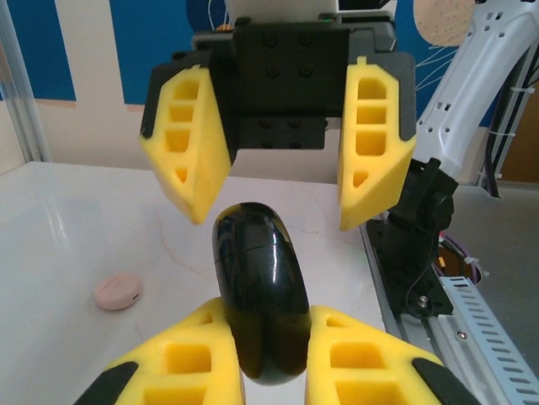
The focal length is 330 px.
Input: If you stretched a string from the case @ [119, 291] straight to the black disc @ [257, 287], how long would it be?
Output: Just about 349 millimetres.
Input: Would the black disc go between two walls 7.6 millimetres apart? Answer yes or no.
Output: no
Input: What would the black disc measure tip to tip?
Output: I'd guess 44 millimetres.
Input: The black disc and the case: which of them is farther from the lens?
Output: The case is farther.
